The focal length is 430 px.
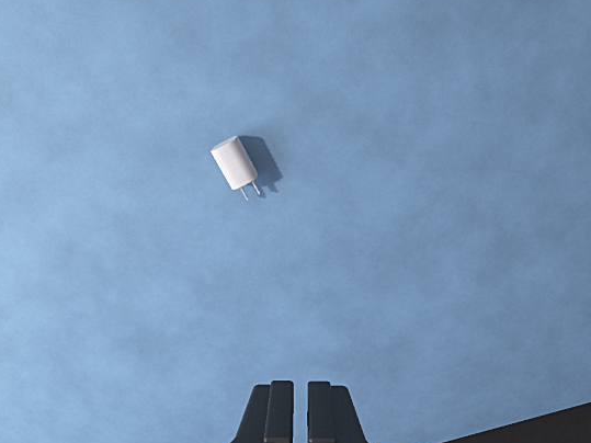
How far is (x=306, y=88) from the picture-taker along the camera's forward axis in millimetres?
399

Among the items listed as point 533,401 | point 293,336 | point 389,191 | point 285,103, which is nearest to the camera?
point 285,103

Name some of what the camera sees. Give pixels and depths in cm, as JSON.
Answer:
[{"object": "plug", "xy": [235, 163], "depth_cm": 39.1}]

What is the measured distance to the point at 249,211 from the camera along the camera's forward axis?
43.7cm

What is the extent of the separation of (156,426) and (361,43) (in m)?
0.487

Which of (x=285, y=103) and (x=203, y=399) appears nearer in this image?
(x=285, y=103)

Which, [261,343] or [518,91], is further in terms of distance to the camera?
[261,343]

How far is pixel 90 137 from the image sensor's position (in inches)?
15.80

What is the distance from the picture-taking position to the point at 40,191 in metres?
0.415

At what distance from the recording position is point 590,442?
59.3cm

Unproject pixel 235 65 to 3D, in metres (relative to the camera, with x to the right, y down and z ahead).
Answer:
(-0.054, -0.139, 0.388)

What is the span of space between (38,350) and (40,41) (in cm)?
32.1

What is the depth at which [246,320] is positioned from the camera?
48.1cm

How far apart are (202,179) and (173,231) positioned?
6.3 cm

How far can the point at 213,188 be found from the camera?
426 mm

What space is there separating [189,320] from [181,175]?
16.4cm

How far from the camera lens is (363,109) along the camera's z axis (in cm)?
40.9

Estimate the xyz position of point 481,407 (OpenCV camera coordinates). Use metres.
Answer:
(0.237, 0.236, 0.549)
